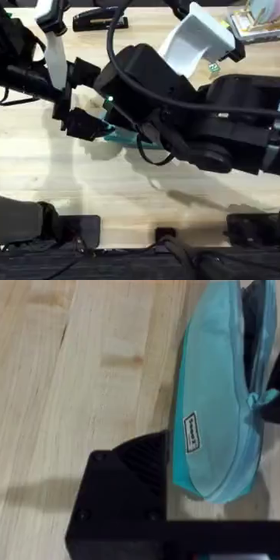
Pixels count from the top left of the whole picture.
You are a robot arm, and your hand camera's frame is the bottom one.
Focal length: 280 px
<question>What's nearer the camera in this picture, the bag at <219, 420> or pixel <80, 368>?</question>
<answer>The bag at <219, 420>.</answer>
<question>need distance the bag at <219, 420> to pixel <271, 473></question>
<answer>~13.3 cm.</answer>
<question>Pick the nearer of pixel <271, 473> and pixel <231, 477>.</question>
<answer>Pixel <231, 477>.</answer>
